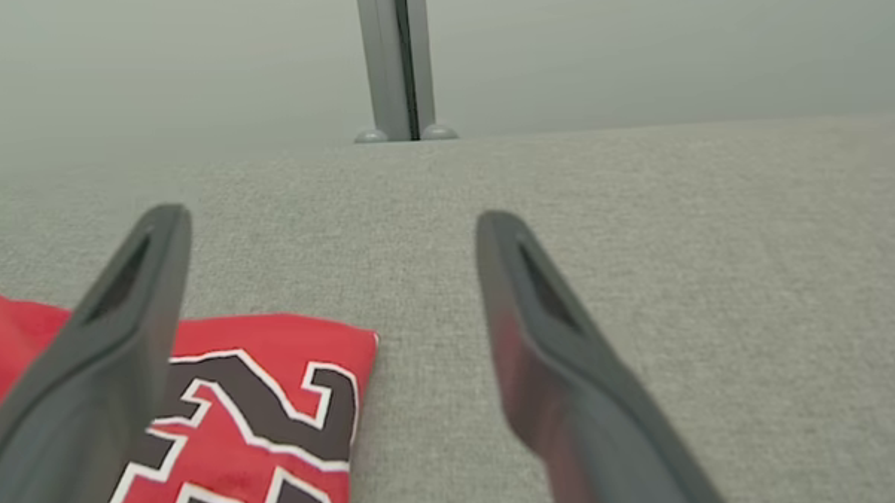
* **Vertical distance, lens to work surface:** 194 mm
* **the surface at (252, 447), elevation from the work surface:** 33 mm
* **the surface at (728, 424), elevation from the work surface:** 0 mm
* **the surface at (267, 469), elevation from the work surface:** 32 mm
